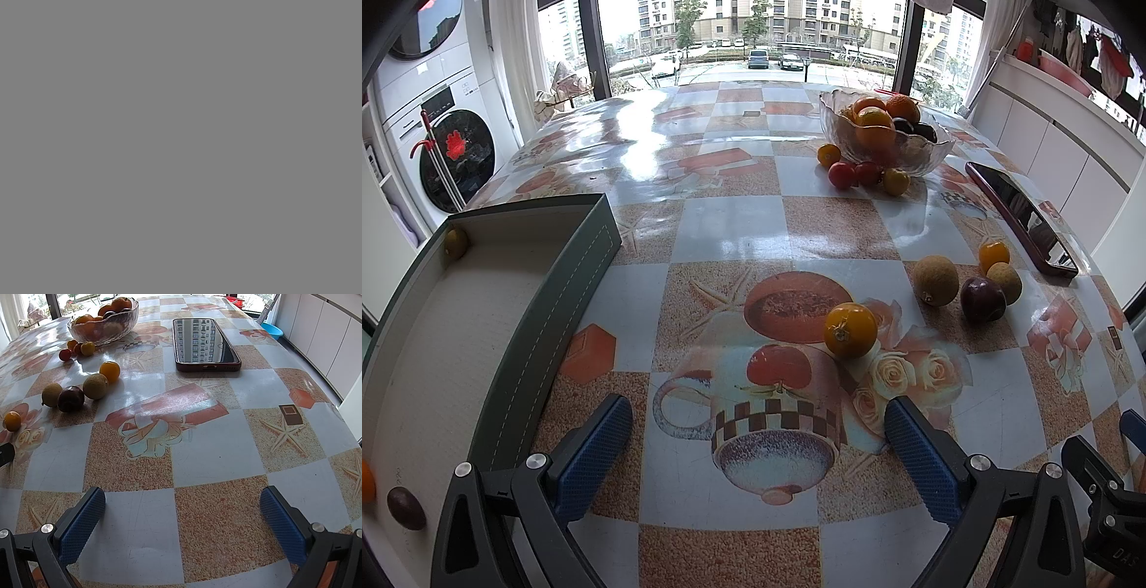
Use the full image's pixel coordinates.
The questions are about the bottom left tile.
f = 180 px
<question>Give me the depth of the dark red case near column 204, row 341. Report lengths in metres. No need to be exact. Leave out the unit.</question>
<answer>0.22</answer>
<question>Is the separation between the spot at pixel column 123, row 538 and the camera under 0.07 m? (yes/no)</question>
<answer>No</answer>
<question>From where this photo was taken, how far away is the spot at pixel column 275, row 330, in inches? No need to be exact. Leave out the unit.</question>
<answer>54</answer>
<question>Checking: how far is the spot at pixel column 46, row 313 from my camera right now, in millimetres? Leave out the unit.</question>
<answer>1015</answer>
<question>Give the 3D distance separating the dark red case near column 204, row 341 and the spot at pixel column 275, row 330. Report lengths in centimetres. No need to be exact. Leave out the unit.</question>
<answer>172</answer>
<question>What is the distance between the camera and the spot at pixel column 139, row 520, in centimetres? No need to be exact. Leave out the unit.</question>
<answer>11</answer>
